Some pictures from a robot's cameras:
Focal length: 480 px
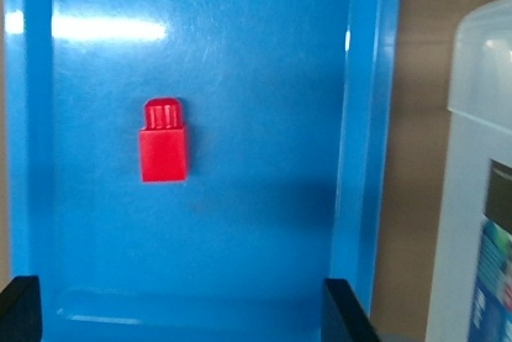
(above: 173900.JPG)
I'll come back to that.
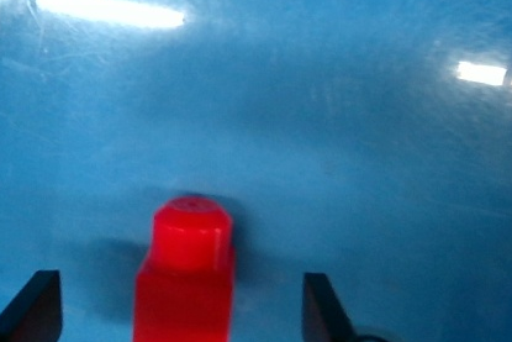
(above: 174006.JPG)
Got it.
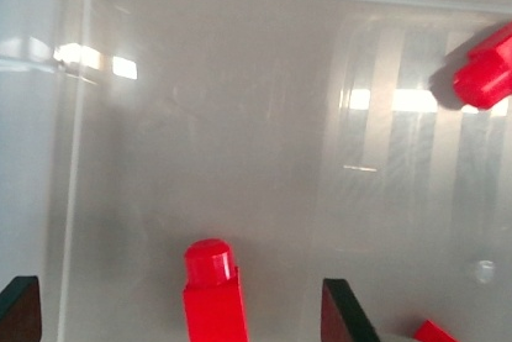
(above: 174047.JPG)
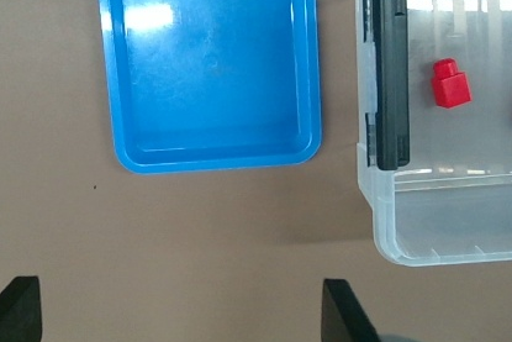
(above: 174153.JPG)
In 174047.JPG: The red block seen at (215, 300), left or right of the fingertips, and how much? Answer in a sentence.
The left/right gap between the gripper fingers and the red block seen at (215, 300) measures 0.5in right.
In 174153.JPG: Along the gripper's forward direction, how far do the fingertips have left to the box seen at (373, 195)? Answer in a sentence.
Looking down the gripper's axis, the fingertips are behind the box seen at (373, 195) by 12.9in.
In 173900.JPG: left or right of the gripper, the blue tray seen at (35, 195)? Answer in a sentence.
With respect to the fingers, the blue tray seen at (35, 195) is located on the left.
